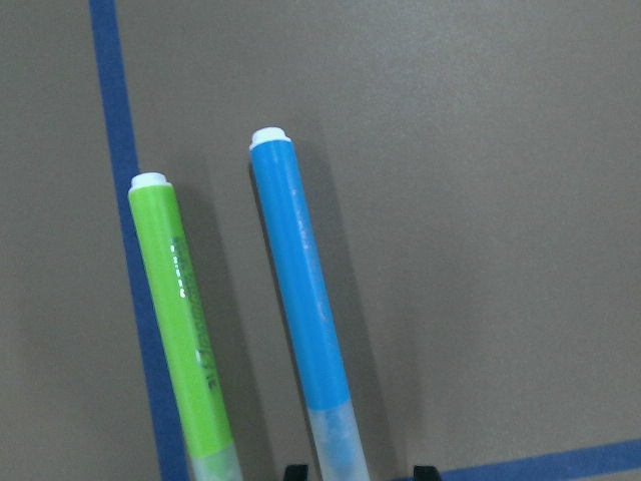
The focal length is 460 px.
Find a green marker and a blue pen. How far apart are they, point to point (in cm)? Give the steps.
Green marker: at (152, 195), depth ≈ 16.0 cm
Blue pen: at (294, 255), depth ≈ 15.7 cm
Gap across the image ≈ 5.3 cm
Depth gap = 16.0 - 15.7 = 0.3 cm
Straight-line distance = √(gap across the image² + depth gap²) = √(5.3² + 0.3²) = 5.3 cm
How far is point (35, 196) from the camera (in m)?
0.175
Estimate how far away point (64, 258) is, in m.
0.173
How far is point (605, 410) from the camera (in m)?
0.165
